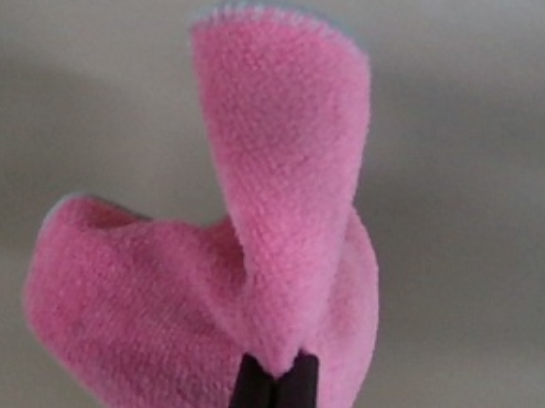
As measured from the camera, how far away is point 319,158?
14.9cm

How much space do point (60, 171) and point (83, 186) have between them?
1.6 cm

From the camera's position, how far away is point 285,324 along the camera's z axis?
0.15 m

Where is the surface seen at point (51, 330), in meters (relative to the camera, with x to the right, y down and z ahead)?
(-0.050, 0.029, 0.173)

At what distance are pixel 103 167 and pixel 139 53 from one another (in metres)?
0.07

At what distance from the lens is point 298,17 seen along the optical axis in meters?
0.15

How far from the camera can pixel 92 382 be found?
6.61 inches

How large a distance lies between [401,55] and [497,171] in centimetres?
12.2

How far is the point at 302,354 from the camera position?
0.16 meters

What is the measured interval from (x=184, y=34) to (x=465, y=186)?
0.23 meters

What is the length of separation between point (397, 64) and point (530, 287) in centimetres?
22.6

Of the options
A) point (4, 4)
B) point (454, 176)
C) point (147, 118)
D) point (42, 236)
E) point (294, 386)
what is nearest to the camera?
point (294, 386)

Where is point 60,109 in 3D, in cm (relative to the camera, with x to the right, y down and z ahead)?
(-12.1, -5.5, 42.3)

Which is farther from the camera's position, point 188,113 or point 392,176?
point 392,176

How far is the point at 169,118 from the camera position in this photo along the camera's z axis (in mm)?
442

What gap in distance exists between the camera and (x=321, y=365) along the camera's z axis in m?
0.16

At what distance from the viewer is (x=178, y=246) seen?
0.562ft

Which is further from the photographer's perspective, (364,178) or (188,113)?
(364,178)

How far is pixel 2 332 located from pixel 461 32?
350 mm

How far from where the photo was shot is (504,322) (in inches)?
22.76

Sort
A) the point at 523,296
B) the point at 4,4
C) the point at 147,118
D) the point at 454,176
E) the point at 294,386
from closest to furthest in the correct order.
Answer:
the point at 294,386 → the point at 4,4 → the point at 147,118 → the point at 454,176 → the point at 523,296

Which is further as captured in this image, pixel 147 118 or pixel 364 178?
pixel 364 178

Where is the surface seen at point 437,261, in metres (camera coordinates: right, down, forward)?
(0.123, 0.042, 0.537)
